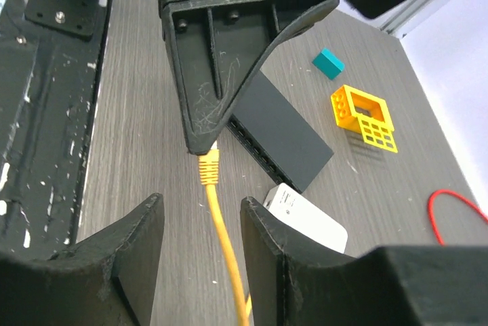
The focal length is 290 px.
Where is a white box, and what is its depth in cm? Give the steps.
Position in the image: (287, 205)
Edges: (268, 192), (345, 246)
Apparent size = sqrt((345 - 268)^2 + (246 - 192)^2) = 94 px
Real size: about 10.6 cm
Distance from the camera = focal length * real size / apparent size = 290 * 10.6 / 94 = 32.7 cm
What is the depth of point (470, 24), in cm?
64.2
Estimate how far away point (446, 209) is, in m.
0.505
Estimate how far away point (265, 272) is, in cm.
8.3
